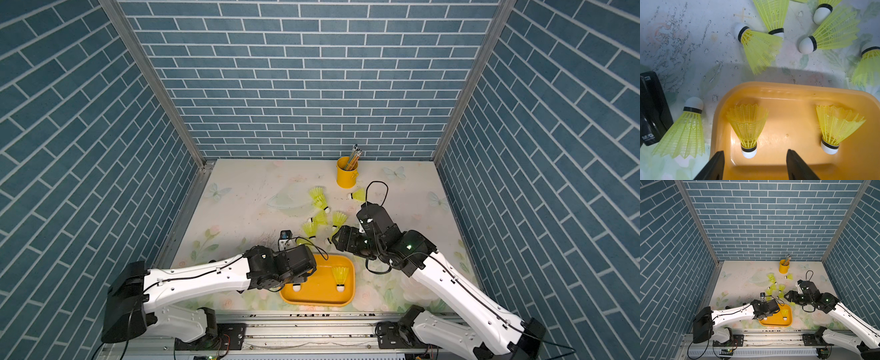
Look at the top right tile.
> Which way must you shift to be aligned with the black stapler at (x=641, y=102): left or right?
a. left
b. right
a
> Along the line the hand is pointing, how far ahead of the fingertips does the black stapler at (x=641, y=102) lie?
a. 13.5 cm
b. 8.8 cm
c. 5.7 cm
c
